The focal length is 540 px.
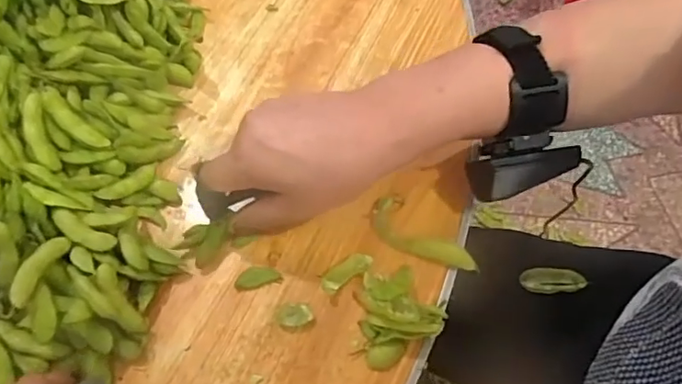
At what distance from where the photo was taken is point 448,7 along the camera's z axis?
0.464 metres

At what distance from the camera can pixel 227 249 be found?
0.368m

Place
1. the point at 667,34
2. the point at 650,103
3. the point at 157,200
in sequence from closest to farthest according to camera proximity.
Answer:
the point at 667,34
the point at 650,103
the point at 157,200

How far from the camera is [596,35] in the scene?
32.0 centimetres

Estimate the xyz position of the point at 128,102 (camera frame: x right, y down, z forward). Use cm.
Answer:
(-16.0, -6.8, 40.8)

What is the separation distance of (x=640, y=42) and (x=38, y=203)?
0.376 meters

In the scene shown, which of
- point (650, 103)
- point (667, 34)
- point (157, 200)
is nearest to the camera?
point (667, 34)

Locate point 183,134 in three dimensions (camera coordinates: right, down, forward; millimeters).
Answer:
(-122, -45, 420)

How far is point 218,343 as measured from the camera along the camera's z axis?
34.0 centimetres

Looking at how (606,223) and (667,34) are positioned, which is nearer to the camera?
(667,34)

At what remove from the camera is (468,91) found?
30.9cm

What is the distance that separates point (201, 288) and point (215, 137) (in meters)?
0.118

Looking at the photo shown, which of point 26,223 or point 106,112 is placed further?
point 106,112

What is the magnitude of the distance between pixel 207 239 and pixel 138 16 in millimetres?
190

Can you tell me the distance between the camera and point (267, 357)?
0.333 m

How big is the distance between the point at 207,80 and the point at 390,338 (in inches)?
9.97

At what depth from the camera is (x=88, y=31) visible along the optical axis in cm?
41.0

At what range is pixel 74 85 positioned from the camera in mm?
403

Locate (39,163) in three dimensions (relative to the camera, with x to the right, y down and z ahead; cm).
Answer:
(-19.8, -1.8, 35.6)

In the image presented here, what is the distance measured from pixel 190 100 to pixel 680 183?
109.3 cm

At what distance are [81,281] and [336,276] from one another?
0.510ft

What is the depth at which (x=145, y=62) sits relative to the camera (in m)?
0.417

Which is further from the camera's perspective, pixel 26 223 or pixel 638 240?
pixel 638 240
